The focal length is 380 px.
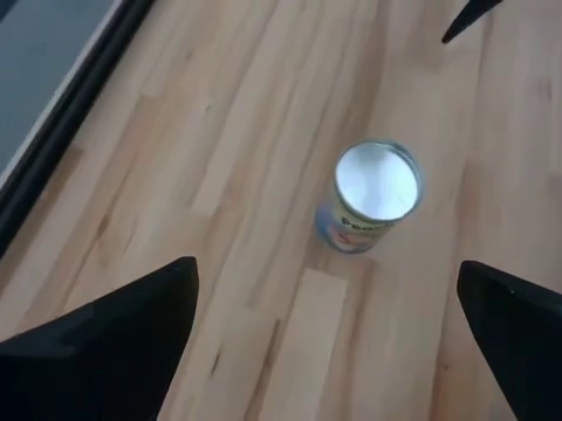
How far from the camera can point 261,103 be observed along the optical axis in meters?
0.410

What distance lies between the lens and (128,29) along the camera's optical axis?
0.423 meters

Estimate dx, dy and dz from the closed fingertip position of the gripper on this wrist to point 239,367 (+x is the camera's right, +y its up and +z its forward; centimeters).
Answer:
(-5.1, -11.2, 20.9)

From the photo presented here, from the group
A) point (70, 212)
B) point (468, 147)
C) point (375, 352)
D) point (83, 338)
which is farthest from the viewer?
point (468, 147)

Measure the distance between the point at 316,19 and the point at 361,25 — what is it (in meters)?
0.055

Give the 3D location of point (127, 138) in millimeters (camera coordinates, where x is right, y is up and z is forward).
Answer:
(-152, 71, 385)

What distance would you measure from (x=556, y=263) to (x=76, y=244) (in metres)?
0.462

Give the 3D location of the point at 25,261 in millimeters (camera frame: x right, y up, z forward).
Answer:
(-220, -44, 337)

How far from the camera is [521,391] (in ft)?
0.260

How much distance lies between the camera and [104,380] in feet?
0.212

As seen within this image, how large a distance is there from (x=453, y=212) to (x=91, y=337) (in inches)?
14.92

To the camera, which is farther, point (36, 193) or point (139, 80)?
point (139, 80)

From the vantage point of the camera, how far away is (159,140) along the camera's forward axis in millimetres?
387

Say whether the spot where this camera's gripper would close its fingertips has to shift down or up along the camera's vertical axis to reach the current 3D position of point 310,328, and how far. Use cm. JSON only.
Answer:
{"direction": "down", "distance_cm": 8.4}

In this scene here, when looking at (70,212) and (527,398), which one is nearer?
(527,398)

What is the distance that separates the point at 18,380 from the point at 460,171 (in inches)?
16.49

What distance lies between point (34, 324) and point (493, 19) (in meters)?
0.609

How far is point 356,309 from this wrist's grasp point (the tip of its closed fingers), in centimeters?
24.8

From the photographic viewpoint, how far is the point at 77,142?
0.380m

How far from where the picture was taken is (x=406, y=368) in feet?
1.065

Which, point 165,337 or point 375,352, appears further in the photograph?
point 375,352

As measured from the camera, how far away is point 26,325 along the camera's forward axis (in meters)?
0.320

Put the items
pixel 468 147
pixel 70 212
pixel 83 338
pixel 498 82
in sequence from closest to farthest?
1. pixel 83 338
2. pixel 70 212
3. pixel 468 147
4. pixel 498 82

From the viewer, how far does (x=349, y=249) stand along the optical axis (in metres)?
0.347

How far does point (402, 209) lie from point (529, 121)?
0.273 m

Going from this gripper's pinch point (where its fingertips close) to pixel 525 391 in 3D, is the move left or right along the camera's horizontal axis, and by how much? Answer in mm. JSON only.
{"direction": "right", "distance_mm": 37}

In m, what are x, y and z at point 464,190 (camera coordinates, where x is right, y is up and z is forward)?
(0.193, 0.022, 0.388)
